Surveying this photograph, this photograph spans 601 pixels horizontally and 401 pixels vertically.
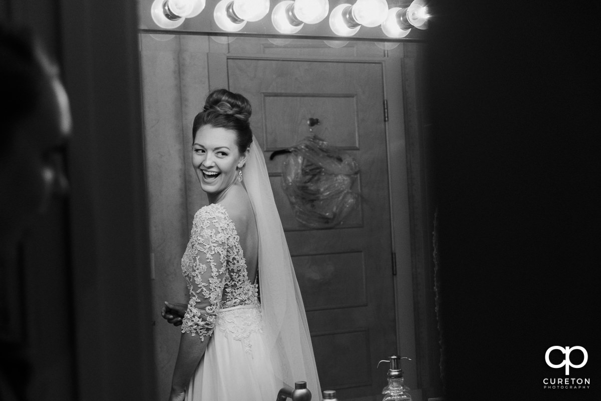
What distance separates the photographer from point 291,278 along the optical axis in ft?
4.33

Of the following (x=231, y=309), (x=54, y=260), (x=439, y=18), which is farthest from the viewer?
(x=231, y=309)

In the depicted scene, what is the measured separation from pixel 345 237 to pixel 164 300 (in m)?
0.51

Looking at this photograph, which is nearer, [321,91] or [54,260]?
[54,260]

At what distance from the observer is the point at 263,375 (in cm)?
122

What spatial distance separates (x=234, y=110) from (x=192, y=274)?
372 millimetres

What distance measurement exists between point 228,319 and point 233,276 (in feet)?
0.29

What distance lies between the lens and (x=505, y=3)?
79 centimetres

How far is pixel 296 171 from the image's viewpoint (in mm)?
1582

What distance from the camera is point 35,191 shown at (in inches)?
15.7

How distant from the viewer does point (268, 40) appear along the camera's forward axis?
1.47m

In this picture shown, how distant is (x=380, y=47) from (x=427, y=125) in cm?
88

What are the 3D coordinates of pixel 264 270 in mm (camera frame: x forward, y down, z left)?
(1278, 150, 78)

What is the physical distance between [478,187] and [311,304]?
889mm

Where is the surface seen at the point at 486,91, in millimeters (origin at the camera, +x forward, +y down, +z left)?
(775, -142, -241)

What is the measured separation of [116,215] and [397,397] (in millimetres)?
805

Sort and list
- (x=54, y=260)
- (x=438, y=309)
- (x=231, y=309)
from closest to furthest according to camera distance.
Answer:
(x=54, y=260) < (x=438, y=309) < (x=231, y=309)

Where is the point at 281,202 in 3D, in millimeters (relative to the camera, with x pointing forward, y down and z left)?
(1573, 4, 51)

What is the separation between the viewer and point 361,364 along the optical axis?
156cm

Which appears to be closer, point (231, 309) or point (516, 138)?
point (516, 138)

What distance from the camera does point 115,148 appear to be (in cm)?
66

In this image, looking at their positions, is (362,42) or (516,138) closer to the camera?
(516,138)

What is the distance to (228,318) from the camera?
1.24 m
